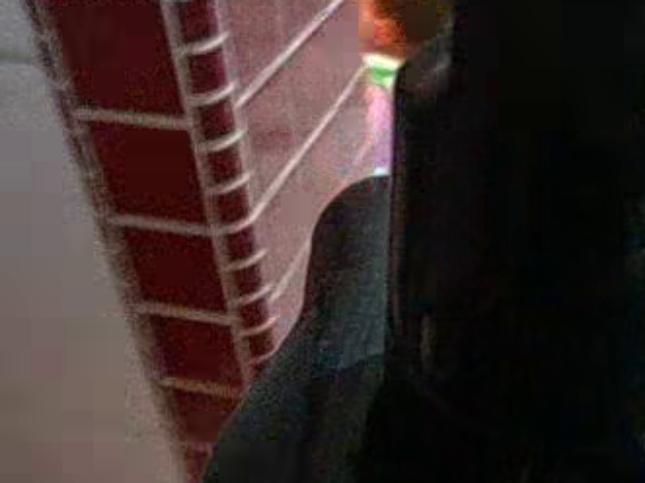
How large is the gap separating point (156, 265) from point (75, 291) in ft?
0.169

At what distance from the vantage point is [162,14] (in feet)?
0.833

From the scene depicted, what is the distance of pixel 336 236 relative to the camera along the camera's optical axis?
0.081m

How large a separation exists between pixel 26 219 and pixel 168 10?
4.92 inches

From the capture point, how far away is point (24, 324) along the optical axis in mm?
390

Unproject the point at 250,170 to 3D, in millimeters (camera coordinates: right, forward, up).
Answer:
(-27, 314, 27)

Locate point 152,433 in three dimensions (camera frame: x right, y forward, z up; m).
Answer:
(-0.083, 0.414, -0.096)

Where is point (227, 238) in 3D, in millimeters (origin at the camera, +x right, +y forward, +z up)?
(-36, 313, 1)

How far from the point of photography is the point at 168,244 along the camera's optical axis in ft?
1.038

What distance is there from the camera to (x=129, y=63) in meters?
0.268

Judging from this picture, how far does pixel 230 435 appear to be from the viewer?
0.216 ft

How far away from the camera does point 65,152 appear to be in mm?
302

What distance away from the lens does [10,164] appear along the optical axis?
1.043ft

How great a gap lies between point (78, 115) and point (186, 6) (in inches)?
2.38

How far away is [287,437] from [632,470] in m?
0.026

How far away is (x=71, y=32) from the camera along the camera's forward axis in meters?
0.264

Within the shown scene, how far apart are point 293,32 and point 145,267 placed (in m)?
0.112

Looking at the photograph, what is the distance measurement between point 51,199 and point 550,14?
295 millimetres
